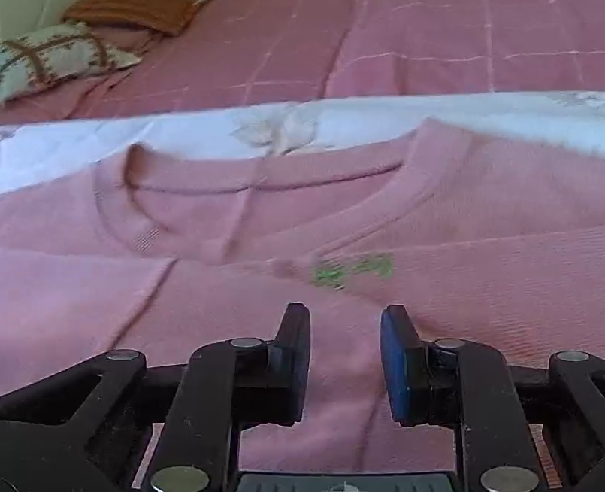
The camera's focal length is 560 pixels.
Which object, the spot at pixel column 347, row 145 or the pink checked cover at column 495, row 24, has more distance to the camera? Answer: pink checked cover at column 495, row 24
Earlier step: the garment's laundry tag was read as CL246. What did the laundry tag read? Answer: CL246
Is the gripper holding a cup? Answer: No, it isn't holding a cup.
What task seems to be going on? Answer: Folding a pink garment
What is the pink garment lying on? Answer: The pink garment is lying on a white cloth with a faint floral pattern.
